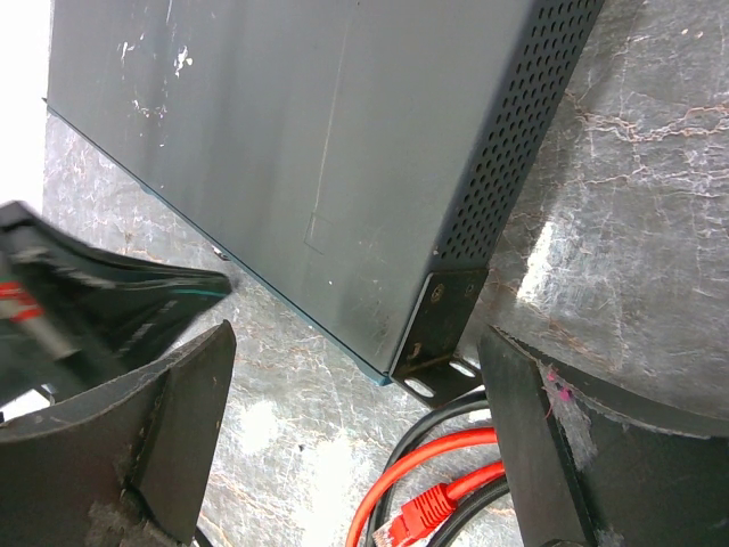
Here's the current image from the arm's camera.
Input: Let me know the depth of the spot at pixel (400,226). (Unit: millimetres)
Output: ~151mm.
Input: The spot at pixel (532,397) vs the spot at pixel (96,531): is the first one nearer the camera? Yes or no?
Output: No.
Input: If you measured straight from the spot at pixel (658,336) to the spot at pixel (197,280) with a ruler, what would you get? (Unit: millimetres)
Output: ~228mm.
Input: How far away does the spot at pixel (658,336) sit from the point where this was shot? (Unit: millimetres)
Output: ~140mm.
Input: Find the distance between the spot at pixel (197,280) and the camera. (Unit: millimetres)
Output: ~262mm.
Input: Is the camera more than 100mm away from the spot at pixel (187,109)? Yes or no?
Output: Yes.
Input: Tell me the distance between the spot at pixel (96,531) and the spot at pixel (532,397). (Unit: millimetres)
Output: ~91mm.
